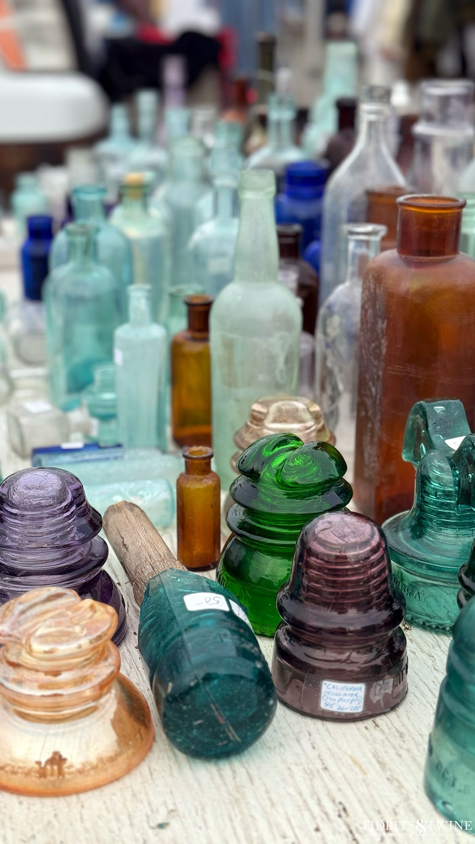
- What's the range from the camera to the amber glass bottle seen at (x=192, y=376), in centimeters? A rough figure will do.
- It's about 104 centimeters away.
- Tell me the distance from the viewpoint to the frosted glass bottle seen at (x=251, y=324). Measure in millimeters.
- Roughly 948 millimeters.
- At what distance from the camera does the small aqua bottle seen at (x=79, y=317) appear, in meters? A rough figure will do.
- It's 1.09 meters away.
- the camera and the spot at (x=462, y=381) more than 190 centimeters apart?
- no
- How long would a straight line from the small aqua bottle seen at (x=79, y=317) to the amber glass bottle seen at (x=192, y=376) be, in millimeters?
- Around 115 millimeters, point to point.
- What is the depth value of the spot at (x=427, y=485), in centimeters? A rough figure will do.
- I'd estimate 82 centimeters.
